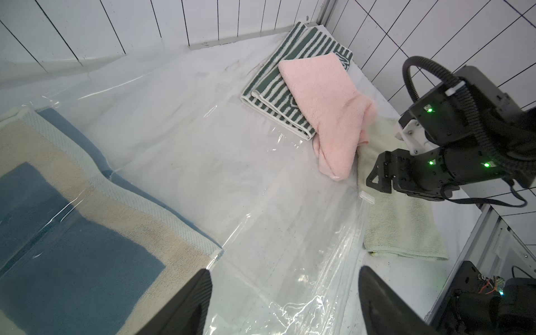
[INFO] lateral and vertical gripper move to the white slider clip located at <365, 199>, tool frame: right by 19.5 cm, down by 14.9 cm
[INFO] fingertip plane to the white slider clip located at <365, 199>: 26.6 cm
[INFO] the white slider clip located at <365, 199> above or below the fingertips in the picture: above
